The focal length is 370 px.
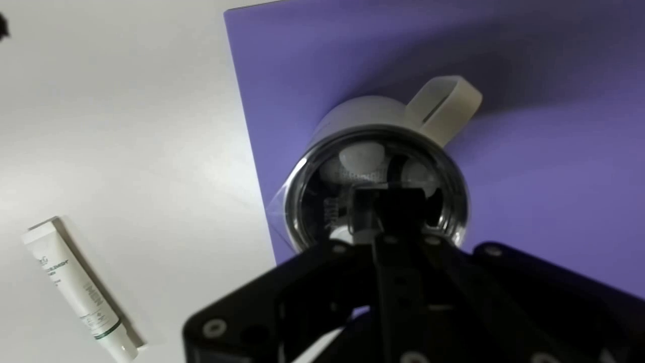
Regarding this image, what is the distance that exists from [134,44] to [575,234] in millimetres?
338

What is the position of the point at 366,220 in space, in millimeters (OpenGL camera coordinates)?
(19, -17, -168)

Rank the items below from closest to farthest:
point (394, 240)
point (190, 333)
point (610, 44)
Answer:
point (190, 333), point (394, 240), point (610, 44)

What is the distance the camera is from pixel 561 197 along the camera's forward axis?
260 mm

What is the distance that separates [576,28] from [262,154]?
214 mm

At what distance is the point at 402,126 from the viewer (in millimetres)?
157

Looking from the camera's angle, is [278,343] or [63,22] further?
[63,22]

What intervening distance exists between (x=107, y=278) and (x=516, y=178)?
34.2 cm

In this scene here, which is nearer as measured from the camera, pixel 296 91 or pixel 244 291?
pixel 244 291

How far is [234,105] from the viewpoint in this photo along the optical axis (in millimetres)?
258

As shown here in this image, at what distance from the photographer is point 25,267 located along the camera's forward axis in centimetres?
32.6

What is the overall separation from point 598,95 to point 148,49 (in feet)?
0.966

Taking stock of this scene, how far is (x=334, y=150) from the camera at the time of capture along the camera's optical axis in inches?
6.53

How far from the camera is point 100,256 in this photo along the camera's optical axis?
315mm

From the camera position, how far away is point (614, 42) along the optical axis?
0.223 meters

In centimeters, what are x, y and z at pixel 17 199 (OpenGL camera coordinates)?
(-25.0, -1.3, -30.2)

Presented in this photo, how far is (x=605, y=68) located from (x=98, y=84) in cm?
33.5

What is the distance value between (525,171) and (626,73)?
8.1cm

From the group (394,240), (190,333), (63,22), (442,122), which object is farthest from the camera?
(63,22)

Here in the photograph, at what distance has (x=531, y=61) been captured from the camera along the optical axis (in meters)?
0.231

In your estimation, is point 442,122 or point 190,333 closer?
point 190,333

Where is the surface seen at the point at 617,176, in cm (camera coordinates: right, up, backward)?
(19.9, 0.5, -25.2)

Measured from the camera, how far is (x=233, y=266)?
30.7 centimetres
